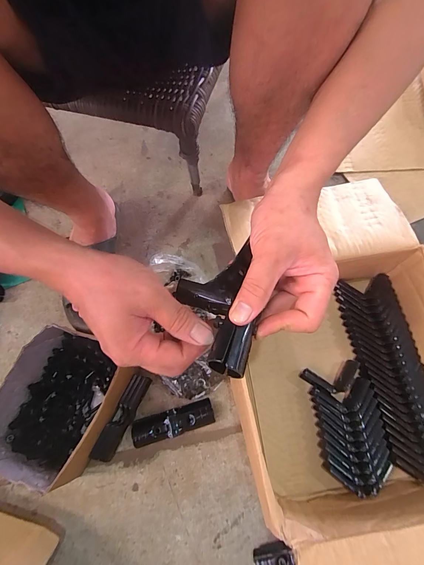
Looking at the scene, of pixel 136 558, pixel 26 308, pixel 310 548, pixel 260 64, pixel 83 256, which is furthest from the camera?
pixel 26 308

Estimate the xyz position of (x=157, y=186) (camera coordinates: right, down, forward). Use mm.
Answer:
(-118, -210, 633)

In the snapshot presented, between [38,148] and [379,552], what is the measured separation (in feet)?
1.809

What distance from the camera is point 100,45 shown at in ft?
1.104

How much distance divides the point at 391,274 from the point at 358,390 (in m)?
0.198

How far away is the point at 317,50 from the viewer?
248mm

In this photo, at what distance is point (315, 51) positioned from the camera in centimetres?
25.0

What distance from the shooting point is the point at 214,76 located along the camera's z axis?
1.533 ft

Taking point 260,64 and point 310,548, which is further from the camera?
point 310,548

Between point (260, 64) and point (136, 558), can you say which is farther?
point (136, 558)

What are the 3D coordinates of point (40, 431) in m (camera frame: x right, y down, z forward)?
(-0.267, 0.232, 0.449)

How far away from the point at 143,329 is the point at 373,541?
33.0 centimetres

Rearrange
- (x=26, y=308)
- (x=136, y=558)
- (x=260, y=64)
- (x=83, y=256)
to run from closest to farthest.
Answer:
(x=83, y=256) → (x=260, y=64) → (x=136, y=558) → (x=26, y=308)

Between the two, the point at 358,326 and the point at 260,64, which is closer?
the point at 260,64

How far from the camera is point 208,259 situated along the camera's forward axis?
567mm

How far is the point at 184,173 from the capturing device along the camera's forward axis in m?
0.643

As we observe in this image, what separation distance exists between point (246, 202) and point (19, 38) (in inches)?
12.10

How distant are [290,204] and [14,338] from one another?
544 millimetres

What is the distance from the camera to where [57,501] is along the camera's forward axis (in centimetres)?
44.6

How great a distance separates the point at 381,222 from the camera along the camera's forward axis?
42.2cm

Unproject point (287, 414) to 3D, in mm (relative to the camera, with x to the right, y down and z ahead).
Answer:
(120, 212, 463)

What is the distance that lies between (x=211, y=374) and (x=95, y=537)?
29.4cm

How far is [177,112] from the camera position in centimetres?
43.2
